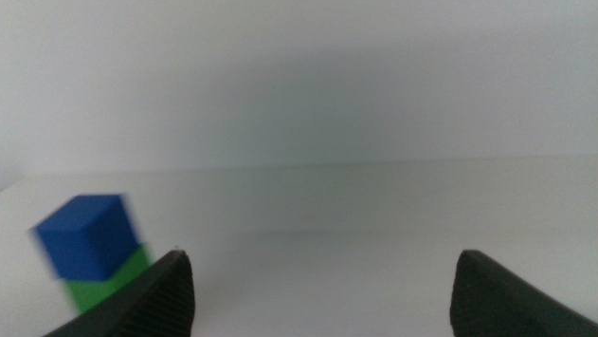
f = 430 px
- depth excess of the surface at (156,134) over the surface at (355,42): 12.9 cm
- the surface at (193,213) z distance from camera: 57.5 cm
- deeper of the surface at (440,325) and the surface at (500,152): the surface at (500,152)
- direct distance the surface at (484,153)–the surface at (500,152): 2.1 cm
